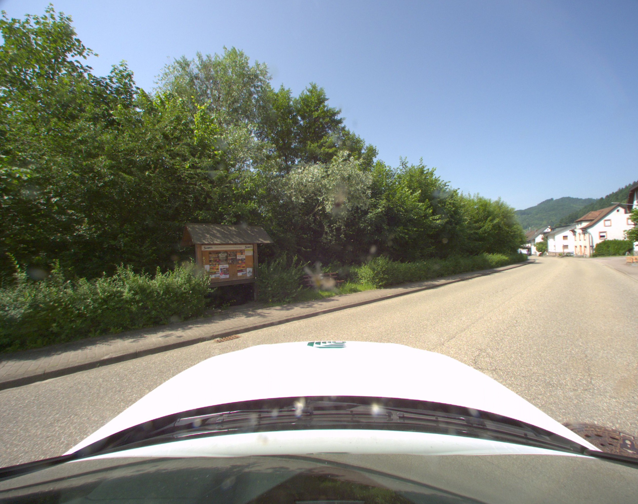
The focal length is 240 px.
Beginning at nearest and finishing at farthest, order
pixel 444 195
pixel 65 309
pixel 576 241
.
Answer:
1. pixel 65 309
2. pixel 444 195
3. pixel 576 241

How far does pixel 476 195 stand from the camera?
32.8 metres

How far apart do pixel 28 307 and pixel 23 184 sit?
120 inches

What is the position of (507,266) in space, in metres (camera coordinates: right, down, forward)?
(23.43, 1.95, 30.45)

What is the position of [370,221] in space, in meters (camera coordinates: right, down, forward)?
(2.52, -1.54, 12.95)

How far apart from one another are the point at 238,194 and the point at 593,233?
270 feet

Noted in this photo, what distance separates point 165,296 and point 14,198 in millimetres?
4083

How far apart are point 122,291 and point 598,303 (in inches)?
517

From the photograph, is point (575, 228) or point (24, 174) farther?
point (575, 228)

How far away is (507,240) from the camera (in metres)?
36.6

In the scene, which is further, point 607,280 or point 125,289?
point 607,280

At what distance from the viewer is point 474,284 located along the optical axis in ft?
42.9

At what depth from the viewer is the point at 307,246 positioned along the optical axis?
14061 millimetres

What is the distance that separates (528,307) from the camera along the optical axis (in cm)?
673

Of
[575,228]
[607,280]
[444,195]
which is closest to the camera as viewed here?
[607,280]

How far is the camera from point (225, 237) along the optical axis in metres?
7.39

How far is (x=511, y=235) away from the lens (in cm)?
3730

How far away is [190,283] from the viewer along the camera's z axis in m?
6.17

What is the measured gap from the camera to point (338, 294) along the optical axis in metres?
9.65

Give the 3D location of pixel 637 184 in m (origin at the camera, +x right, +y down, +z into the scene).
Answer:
(41.24, -8.58, 31.37)

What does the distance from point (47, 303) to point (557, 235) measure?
361 ft

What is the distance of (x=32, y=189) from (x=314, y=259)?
1066cm

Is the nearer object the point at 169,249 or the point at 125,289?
the point at 125,289
